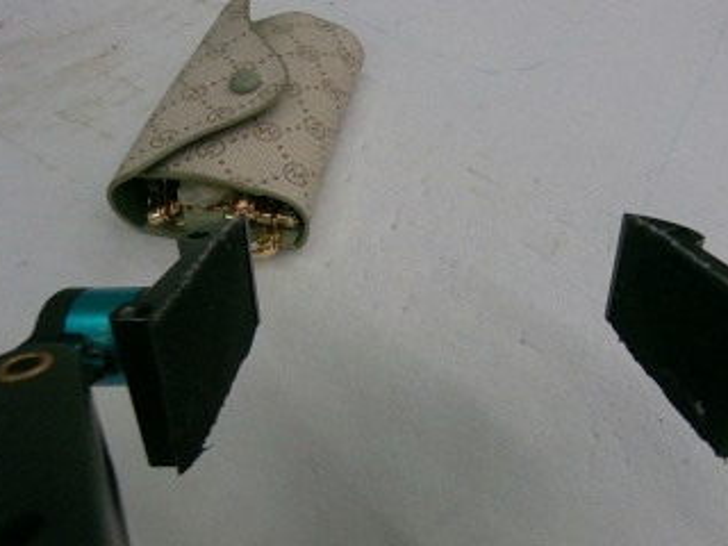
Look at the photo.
depth of the spot at pixel (497,381)
Give it in inches. Use a full sentence. Looking through the camera, the spot at pixel (497,381) is about 6 inches away.
Determine whether the spot at pixel (560,44) or the spot at pixel (48,121) is closer to the camera. Use a full sentence. For the spot at pixel (560,44) versus the spot at pixel (48,121), closer to the camera is the spot at pixel (48,121).
Not the pixel distance, the real one: how far is the spot at pixel (403,287) from the spot at pixel (560,44) in inches? Use a full sentence. Going straight from the spot at pixel (403,287) to the spot at pixel (560,44) covers 7 inches.
please estimate depth for the beige patterned key pouch at (235,126)
Give it in inches. Use a full sentence. The photo places the beige patterned key pouch at (235,126) at a depth of 6 inches.
Identify whichever of the spot at pixel (403,287) and the spot at pixel (376,469) lies farther from the camera. Use a full sentence. For the spot at pixel (403,287) versus the spot at pixel (376,469), the deeper object is the spot at pixel (403,287).
Work out how far the spot at pixel (524,453) is from the camera's viewpoint. Give it in inches. Use a full sentence. Along the camera's viewing axis, the spot at pixel (524,453) is 5 inches out.
What distance is there between the beige patterned key pouch at (235,126) and the spot at pixel (376,469) in inches? Use a full sentence. Between the beige patterned key pouch at (235,126) and the spot at pixel (376,469), the distance is 4 inches.
